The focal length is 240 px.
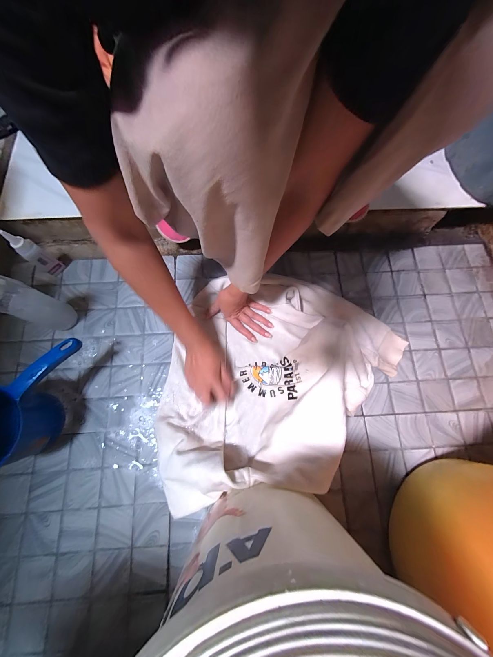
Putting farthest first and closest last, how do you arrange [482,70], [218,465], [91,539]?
[91,539]
[218,465]
[482,70]

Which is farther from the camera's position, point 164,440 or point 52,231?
point 52,231

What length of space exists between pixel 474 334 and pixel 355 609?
0.643 m

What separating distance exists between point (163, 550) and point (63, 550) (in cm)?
18.4

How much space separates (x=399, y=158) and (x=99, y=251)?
2.020 feet

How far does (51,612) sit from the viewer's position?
410mm

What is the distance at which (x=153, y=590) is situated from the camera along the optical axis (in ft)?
1.369

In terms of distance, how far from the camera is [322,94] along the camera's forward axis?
0.635 ft

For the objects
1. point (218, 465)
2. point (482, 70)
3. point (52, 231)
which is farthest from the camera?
point (52, 231)

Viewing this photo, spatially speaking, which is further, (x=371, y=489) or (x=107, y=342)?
(x=107, y=342)

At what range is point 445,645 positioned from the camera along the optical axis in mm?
135

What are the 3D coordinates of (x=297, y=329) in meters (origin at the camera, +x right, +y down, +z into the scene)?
(0.113, 0.002, 0.530)

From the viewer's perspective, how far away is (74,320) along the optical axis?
53.0cm

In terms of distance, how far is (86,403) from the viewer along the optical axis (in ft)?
1.625

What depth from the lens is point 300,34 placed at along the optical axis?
15.0 cm

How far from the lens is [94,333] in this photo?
0.530m

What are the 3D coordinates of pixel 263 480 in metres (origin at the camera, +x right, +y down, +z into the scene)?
(0.029, 0.252, 0.395)

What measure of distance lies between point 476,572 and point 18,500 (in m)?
0.719

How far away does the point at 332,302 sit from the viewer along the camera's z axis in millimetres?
530

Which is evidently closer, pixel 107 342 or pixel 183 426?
pixel 183 426

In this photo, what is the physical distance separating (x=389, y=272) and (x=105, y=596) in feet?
2.853

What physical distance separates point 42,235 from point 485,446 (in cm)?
106.4

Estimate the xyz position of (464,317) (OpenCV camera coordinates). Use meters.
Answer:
(0.517, -0.026, 0.563)
